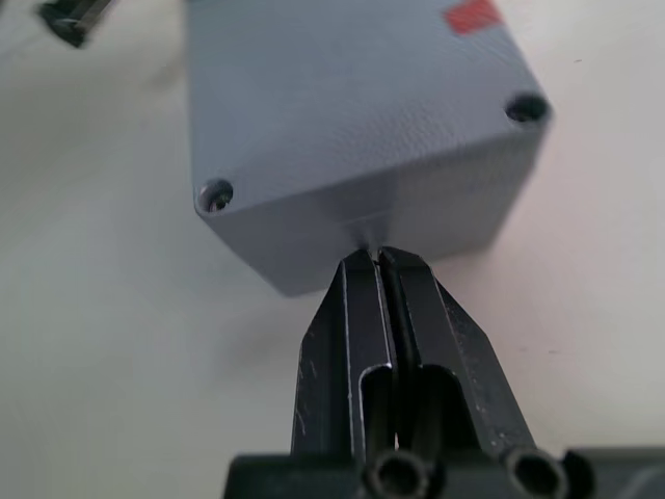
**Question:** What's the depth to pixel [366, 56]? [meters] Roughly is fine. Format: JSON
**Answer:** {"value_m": 0.08}

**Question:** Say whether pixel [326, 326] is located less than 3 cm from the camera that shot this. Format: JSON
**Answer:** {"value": false}

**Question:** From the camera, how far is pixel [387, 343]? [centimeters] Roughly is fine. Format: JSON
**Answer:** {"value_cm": 7}

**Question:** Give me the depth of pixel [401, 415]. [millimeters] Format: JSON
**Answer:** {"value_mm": 63}

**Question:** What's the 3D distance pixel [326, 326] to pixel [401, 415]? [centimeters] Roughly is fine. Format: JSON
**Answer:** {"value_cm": 2}

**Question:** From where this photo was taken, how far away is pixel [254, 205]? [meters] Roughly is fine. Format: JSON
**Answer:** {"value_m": 0.08}

